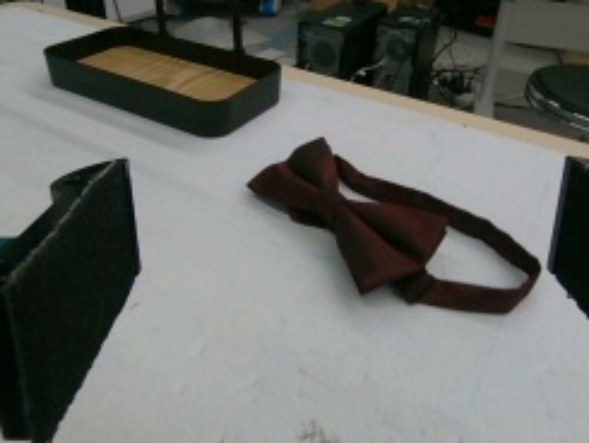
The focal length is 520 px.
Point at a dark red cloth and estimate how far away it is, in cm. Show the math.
Location: (388, 232)
Edge pixels: (258, 174), (517, 302)
Size in pixels = sqrt((517 - 258)^2 + (302 - 174)^2) = 289 px
Real size: about 15.6 cm
Depth = focal length * real size / size in pixels = 520 * 15.6 / 289 = 28.1 cm
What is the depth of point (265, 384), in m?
0.210
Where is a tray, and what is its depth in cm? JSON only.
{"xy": [191, 68], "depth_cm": 47.4}
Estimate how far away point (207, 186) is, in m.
0.331
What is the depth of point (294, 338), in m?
0.230
